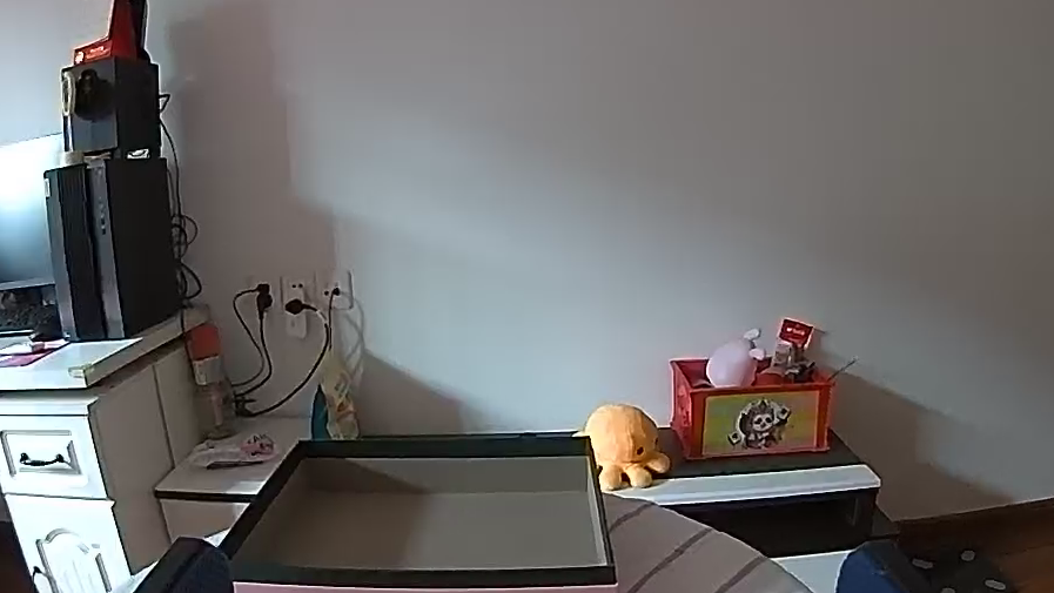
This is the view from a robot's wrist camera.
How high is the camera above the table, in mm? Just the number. 305
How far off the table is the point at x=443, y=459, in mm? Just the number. 31
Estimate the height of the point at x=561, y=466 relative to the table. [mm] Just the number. 21
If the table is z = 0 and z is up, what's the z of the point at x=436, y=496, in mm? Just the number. 0
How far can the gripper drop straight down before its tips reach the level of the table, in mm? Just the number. 237
